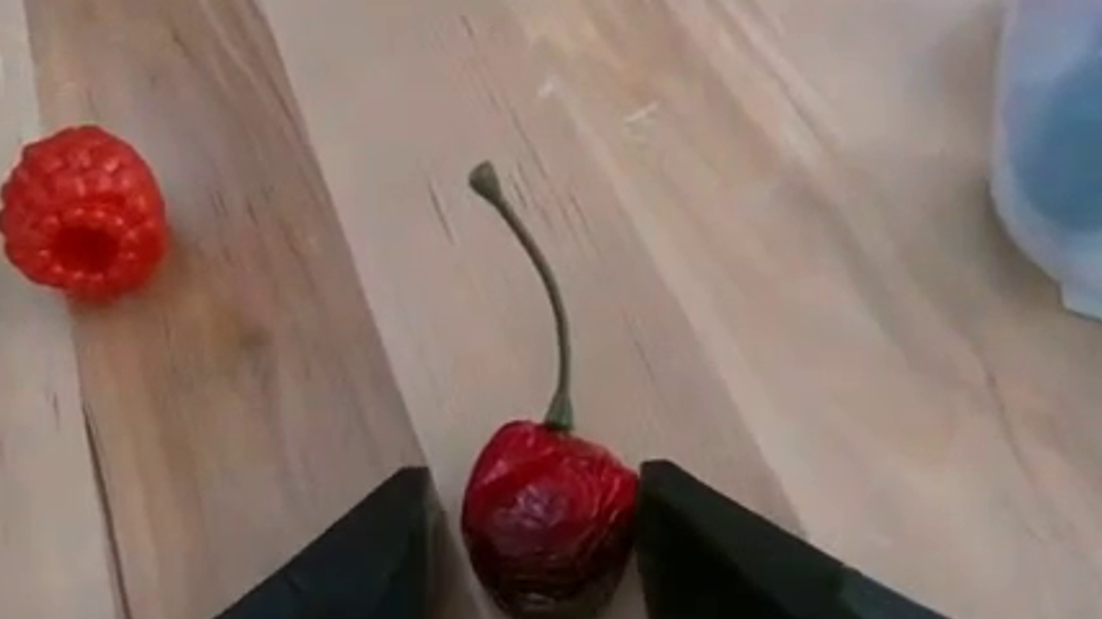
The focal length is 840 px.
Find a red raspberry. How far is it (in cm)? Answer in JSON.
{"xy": [78, 217], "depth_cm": 11.6}
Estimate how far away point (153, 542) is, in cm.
11.1
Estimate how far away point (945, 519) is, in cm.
10.9
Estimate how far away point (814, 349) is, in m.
0.122
